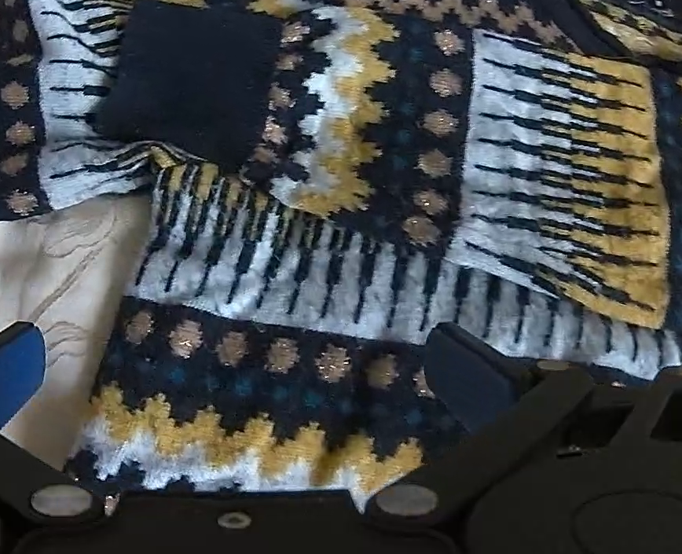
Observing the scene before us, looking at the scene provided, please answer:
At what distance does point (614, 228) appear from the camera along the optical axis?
20.1 cm

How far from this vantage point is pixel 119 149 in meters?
0.200

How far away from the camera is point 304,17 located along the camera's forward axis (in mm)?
218

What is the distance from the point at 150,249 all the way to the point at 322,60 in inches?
3.83

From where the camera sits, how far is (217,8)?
216mm

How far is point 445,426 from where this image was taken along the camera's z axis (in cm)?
18.4

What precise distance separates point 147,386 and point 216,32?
0.138m

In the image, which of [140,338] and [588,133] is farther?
[588,133]

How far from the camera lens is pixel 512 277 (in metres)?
0.195

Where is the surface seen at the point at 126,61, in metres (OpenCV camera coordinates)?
(-0.083, -0.084, 0.207)

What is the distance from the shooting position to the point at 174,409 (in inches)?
7.06

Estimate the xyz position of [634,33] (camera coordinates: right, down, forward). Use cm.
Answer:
(14.5, -10.7, 23.6)

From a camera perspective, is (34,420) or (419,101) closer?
(34,420)

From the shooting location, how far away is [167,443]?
175 millimetres

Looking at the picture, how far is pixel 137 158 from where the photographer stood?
0.201 metres

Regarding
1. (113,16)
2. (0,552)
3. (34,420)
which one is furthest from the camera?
(113,16)

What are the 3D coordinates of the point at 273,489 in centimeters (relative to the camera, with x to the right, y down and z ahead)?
(-1.9, 6.7, 17.4)

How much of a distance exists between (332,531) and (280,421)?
5.04 inches

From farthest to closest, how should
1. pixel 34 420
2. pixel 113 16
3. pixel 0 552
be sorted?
1. pixel 113 16
2. pixel 34 420
3. pixel 0 552

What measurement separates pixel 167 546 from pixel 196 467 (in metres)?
0.128

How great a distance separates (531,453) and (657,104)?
0.205m

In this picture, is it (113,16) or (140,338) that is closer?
(140,338)
